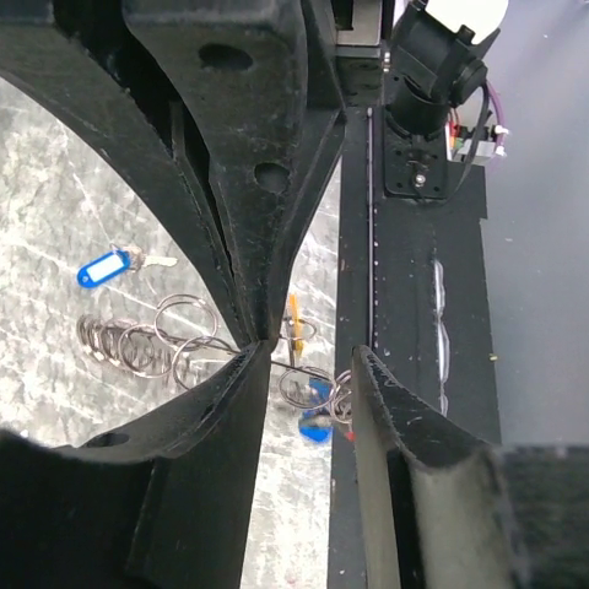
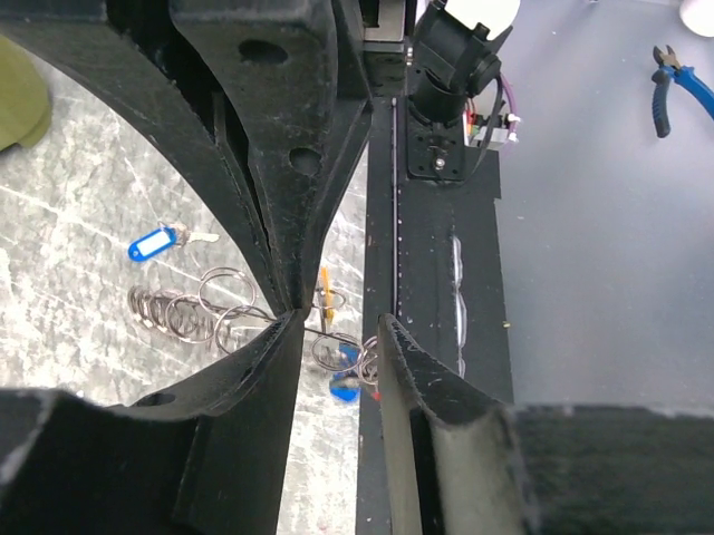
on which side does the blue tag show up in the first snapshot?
Left

